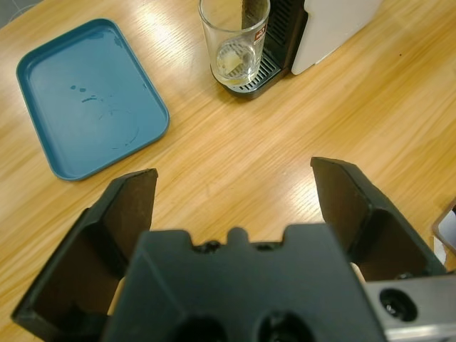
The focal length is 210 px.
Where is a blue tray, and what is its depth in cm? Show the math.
Position in the image: (97, 110)
Edge pixels: (35, 127), (142, 69)
Span in pixels = √((142 - 35)² + (127 - 69)²) = 122 px
True span ≈ 17.2 cm
Distance from the camera = focal length × true span / span in pixels = 210 × 17.2 / 122 = 29.6 cm
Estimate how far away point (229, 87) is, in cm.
28.4
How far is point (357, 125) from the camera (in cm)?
30.0
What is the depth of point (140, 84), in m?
0.31
